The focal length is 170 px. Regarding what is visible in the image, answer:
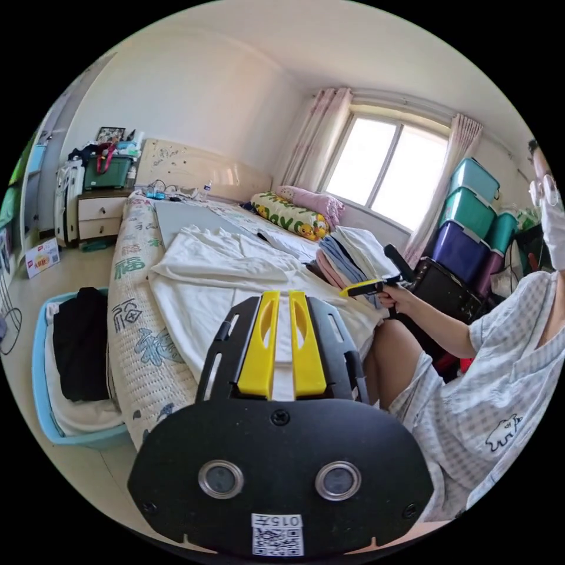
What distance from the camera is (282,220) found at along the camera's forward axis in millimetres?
1442

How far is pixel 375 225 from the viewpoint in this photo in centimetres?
149.6

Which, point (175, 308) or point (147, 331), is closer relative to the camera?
point (147, 331)

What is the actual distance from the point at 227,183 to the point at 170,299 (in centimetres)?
210.5

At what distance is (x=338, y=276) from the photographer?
0.573 meters

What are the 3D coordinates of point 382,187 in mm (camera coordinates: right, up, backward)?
(1136, 1163, -1506)

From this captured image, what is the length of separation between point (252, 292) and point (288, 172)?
7.312 ft

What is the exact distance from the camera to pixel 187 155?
1240 millimetres

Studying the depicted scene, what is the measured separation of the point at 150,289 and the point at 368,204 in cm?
210.6

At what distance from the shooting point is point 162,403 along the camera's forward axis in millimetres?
121

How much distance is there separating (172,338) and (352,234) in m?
0.660

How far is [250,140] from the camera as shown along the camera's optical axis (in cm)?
159.8

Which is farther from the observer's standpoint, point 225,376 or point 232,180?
point 232,180

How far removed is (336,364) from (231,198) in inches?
91.48

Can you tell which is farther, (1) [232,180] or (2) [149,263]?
(1) [232,180]

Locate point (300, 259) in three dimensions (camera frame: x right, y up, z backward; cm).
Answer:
(7.1, 12.2, -70.8)

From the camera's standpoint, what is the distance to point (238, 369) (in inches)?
2.64

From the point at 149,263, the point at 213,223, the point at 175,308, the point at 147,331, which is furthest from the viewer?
the point at 213,223

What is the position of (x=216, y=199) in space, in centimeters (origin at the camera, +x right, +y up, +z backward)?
(-82.4, 108.6, -175.7)

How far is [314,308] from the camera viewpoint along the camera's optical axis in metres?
0.102

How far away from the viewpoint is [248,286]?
1.146 ft

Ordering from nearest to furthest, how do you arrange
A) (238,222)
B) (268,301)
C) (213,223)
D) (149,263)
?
(268,301) < (149,263) < (213,223) < (238,222)

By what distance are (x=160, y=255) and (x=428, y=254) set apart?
1.673m
